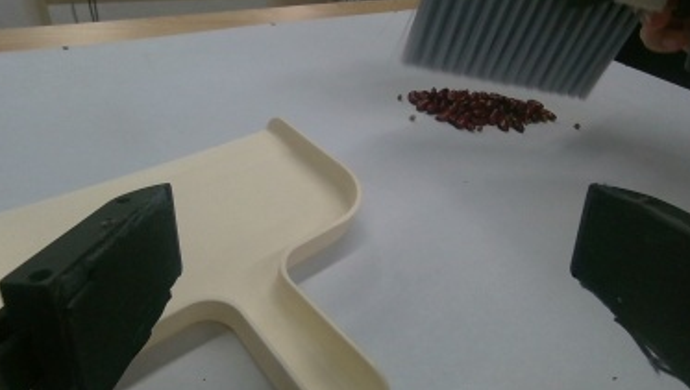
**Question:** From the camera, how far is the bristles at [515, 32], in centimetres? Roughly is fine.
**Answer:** 26 centimetres

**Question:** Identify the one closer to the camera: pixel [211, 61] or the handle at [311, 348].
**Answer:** The handle at [311, 348]

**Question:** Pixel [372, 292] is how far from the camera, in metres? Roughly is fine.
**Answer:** 0.19 metres

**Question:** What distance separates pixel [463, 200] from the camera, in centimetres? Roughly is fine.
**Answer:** 25 centimetres

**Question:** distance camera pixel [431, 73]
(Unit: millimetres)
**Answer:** 405 millimetres

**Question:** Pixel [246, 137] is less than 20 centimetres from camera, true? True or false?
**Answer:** False

